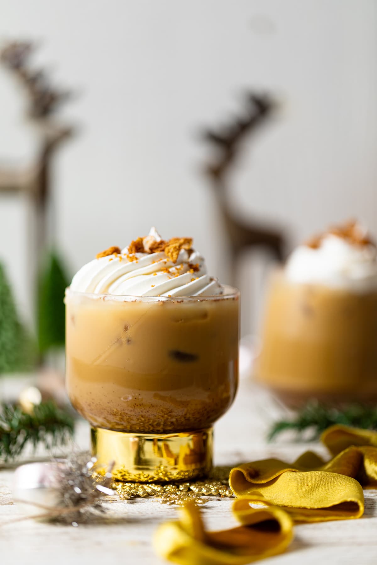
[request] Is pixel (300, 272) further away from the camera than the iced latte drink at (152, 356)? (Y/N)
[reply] Y
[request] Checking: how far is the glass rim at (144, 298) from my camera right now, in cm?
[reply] 47.2
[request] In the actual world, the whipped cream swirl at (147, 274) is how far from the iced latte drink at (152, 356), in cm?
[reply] 4.1
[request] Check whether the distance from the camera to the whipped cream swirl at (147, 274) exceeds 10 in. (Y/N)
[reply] Y
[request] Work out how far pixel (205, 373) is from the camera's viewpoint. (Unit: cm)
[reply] 48.4
